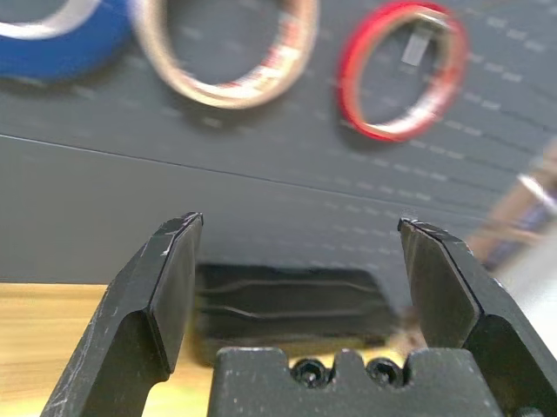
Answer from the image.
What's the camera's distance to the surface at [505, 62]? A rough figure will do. Along the camera's viewing axis, the surface at [505, 62] is 27 cm out.
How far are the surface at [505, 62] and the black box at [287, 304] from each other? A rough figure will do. In the real scene, the surface at [505, 62] and the black box at [287, 304] are separated by 26 cm, point to point.
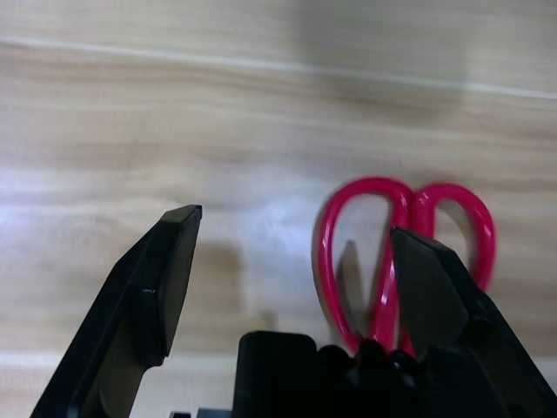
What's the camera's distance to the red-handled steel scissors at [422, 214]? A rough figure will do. Along the camera's viewing axis, the red-handled steel scissors at [422, 214] is 15 cm out.
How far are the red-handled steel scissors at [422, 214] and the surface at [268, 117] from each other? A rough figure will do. In the real scene, the red-handled steel scissors at [422, 214] and the surface at [268, 117] are separated by 8 cm, point to point.
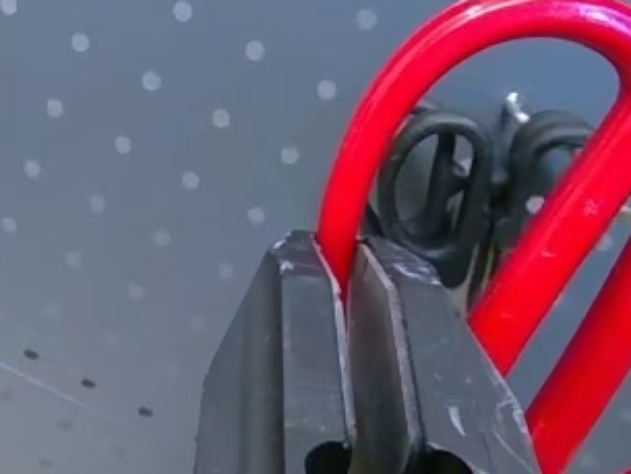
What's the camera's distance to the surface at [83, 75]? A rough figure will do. Along the camera's viewing axis, the surface at [83, 75] is 25 cm out.
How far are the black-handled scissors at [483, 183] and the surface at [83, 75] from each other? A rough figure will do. In the real scene, the black-handled scissors at [483, 183] and the surface at [83, 75] are separated by 12 cm, point to point.
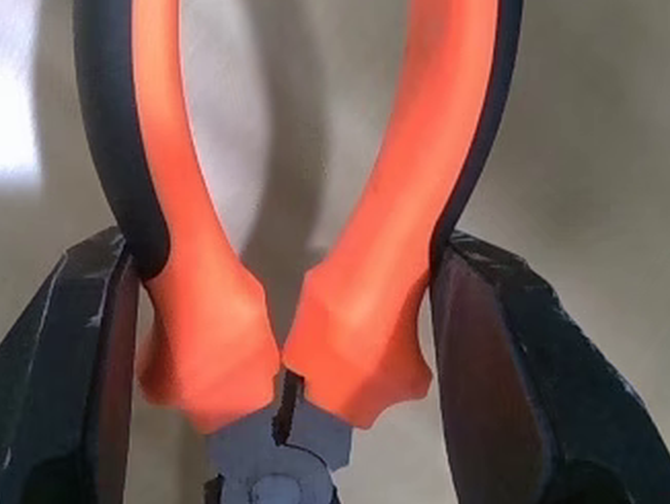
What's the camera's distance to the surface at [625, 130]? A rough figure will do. Along the camera's viewing axis, the surface at [625, 130] is 20 cm out.
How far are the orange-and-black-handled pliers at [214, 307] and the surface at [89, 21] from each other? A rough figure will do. In the real scene, the orange-and-black-handled pliers at [214, 307] and the surface at [89, 21] are separated by 4 cm, point to point.
